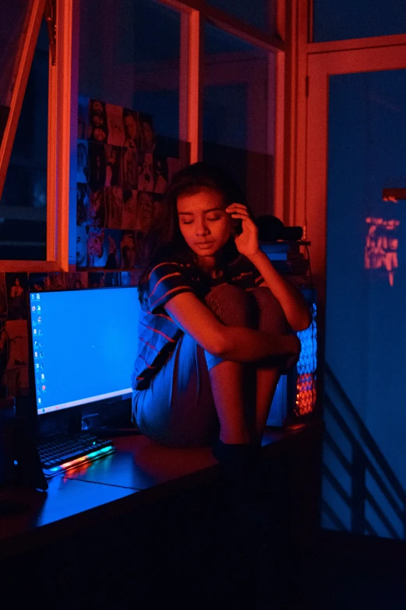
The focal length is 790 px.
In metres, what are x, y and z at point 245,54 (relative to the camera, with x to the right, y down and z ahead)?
(0.18, -1.06, 3.33)

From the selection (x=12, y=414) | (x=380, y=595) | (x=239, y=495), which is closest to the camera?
(x=12, y=414)

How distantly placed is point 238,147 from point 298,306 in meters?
1.25

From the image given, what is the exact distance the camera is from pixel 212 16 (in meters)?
3.01

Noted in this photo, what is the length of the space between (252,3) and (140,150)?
112 cm

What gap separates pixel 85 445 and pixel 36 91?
1.00 m

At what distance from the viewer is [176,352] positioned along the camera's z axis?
7.21 ft

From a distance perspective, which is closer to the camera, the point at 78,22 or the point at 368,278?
the point at 78,22

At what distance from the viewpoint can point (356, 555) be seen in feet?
10.9

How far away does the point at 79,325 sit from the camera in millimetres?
2168

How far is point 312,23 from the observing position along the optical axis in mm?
3494

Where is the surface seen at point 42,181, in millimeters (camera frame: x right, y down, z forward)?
(-470, -361, 2305)

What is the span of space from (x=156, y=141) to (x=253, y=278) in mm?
658

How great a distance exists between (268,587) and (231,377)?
0.62 metres

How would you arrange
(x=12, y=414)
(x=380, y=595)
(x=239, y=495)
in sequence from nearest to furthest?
(x=12, y=414) → (x=239, y=495) → (x=380, y=595)

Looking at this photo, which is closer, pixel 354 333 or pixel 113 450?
pixel 113 450

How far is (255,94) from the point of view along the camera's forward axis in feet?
11.3

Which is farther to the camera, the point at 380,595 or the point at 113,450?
the point at 380,595

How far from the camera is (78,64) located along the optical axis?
2342 mm

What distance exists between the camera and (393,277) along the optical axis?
10.8ft

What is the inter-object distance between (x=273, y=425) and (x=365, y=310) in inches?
37.3

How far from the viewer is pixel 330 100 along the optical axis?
135 inches

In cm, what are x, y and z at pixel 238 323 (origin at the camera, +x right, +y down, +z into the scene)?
(10, 5, 209)
